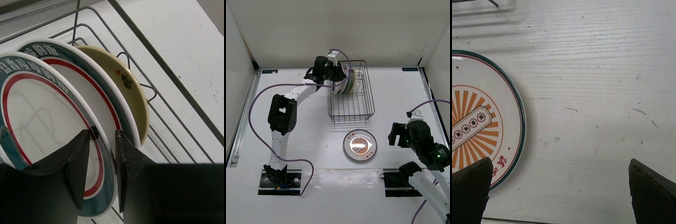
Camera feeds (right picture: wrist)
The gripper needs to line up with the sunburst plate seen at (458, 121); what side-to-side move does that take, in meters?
0.137 m to the left
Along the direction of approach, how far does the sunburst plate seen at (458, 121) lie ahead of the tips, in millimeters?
130 mm
